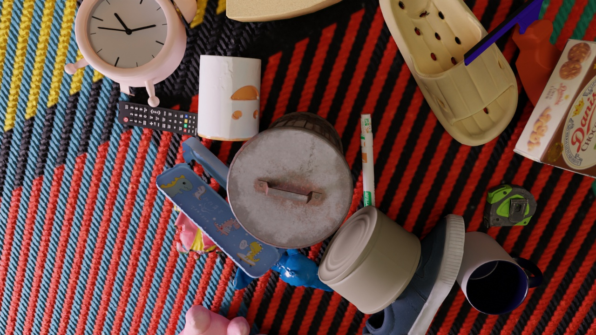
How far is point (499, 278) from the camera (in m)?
0.550
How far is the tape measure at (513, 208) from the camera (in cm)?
59.8
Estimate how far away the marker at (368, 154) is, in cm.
61.0
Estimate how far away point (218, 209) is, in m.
0.543
